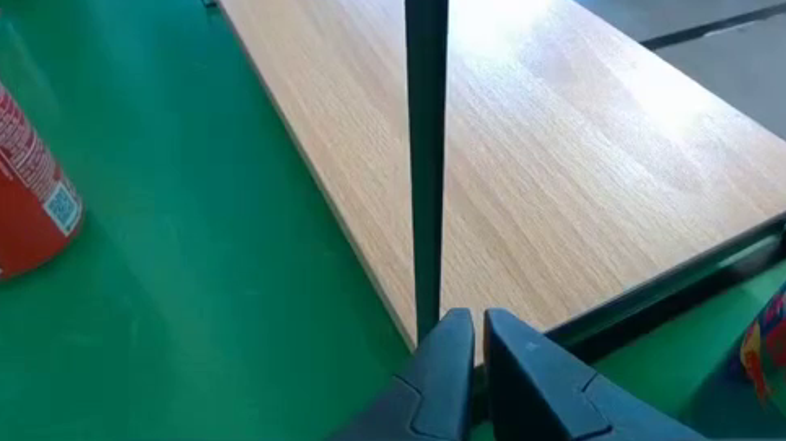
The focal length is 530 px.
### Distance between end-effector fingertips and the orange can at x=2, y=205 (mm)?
~223 millimeters.

